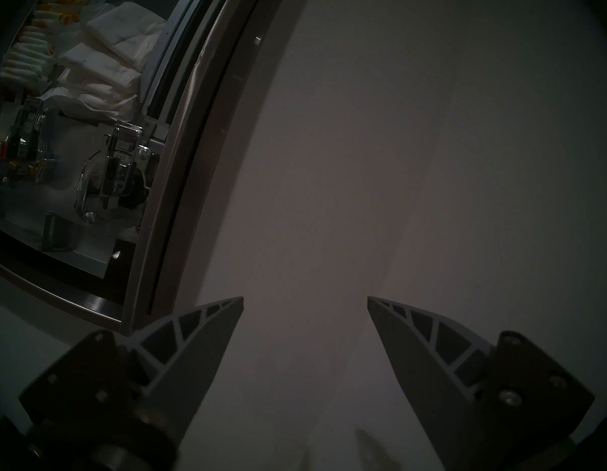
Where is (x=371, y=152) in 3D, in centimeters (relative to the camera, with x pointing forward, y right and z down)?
(29.6, 8.4, -10.2)

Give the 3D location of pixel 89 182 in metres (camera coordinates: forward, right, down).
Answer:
(0.197, -0.196, -0.048)

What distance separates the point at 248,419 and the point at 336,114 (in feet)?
1.43

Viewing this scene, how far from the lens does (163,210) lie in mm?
233

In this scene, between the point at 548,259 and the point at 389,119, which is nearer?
the point at 548,259

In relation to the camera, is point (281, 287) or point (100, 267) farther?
point (281, 287)

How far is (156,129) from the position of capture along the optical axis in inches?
8.69

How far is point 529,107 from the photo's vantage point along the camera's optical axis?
200 mm

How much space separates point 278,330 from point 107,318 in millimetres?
194

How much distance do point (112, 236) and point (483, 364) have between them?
0.29m

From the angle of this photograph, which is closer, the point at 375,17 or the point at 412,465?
the point at 412,465

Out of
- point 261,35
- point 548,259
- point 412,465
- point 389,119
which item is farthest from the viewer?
point 389,119

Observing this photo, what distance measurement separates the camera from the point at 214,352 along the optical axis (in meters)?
0.10

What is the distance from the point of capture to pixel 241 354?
12.37 inches

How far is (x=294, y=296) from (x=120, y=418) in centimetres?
27.1

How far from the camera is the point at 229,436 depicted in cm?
33.8

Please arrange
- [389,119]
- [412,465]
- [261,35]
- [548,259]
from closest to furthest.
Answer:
[548,259], [412,465], [261,35], [389,119]

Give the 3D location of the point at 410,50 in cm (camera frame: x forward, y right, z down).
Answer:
(27.9, 13.7, -23.8)

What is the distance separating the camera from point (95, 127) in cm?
20.1

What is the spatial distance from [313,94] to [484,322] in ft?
0.96

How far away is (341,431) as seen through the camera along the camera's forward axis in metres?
0.30

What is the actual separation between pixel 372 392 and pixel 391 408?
38 mm

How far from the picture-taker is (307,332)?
0.33 metres
